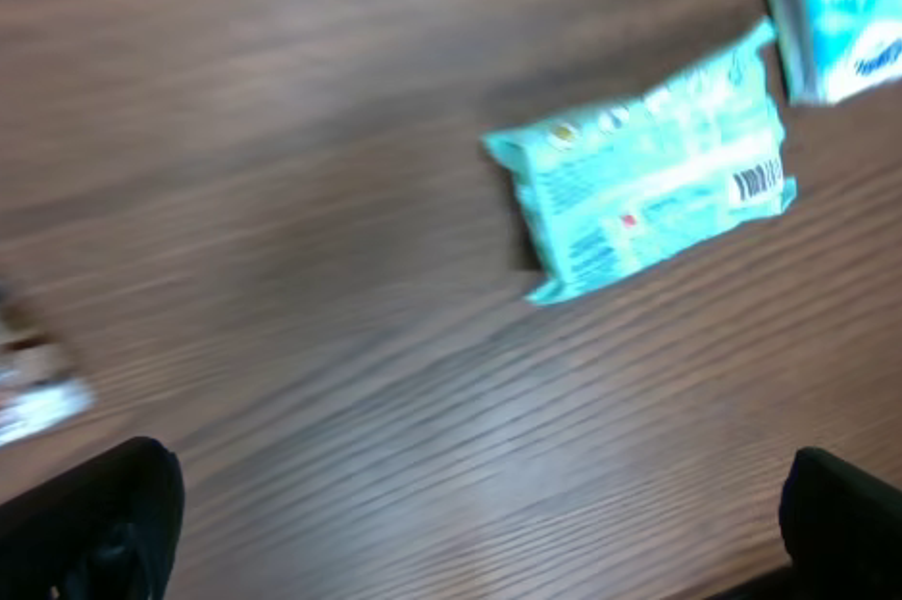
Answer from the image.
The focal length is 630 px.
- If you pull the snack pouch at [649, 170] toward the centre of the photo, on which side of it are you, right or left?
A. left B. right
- A
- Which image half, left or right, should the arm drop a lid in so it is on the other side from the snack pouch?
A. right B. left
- B
